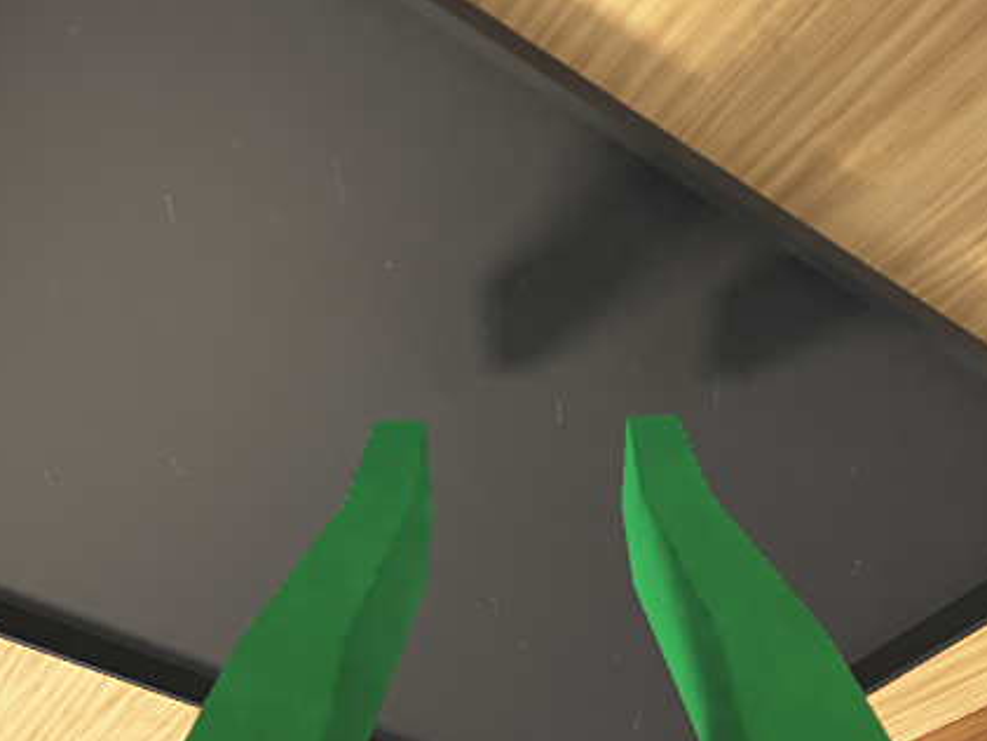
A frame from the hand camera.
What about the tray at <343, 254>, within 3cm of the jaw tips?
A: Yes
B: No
B
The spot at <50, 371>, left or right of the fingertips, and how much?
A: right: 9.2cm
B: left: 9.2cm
B
